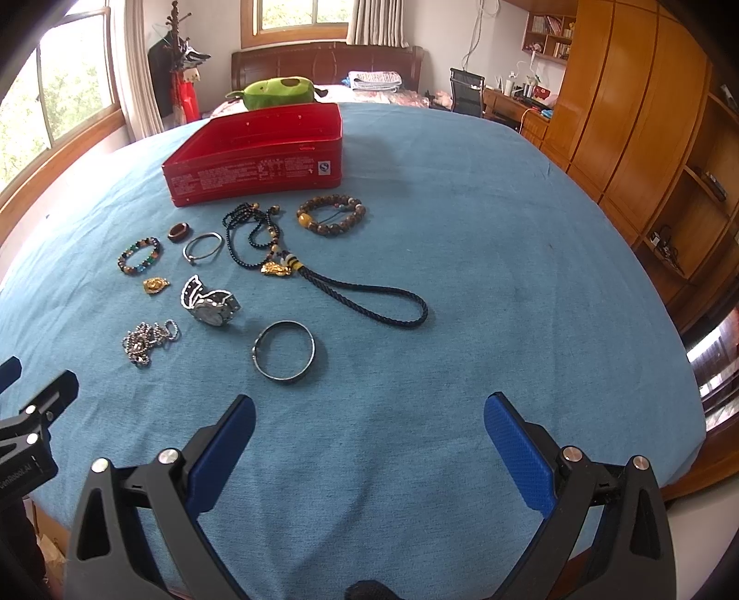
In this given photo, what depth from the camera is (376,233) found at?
0.969ft

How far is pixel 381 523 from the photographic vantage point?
0.14m

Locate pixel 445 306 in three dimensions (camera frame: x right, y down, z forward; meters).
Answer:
(0.069, -0.008, 0.247)

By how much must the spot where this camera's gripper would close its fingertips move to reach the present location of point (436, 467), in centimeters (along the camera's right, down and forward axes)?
(4.5, 6.7, 4.0)

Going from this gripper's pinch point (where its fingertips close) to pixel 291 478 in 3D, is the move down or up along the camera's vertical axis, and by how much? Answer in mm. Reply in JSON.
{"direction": "down", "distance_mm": 70}

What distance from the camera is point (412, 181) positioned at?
0.37m

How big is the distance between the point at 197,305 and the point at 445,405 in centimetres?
20.7

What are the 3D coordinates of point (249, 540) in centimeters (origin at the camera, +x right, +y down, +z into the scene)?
(-7.7, 14.6, 12.8)

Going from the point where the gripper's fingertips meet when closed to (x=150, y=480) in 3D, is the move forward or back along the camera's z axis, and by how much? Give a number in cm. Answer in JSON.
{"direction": "back", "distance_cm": 8.0}

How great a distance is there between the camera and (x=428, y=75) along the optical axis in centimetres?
207.4

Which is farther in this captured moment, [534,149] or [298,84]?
[534,149]

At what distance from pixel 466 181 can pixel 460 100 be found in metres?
2.33

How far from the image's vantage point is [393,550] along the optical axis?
5.28 inches

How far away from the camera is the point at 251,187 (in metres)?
0.32

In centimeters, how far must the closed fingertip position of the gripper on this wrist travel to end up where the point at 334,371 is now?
8.1

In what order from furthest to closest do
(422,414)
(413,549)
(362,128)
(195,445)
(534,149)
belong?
(534,149) → (362,128) → (422,414) → (413,549) → (195,445)

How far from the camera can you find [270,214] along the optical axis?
30.6cm

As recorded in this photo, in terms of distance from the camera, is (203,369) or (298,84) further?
(298,84)

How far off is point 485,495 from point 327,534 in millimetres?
109

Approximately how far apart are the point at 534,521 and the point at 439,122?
78.0cm

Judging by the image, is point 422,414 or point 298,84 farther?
point 298,84

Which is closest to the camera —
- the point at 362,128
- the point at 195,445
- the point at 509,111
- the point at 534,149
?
the point at 195,445

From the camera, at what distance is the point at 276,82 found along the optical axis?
0.50 m

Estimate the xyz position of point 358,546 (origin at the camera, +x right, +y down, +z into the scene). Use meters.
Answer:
(-0.007, 0.145, 0.135)

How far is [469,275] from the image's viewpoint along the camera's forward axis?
27.1 centimetres

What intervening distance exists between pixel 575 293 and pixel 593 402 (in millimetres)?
137
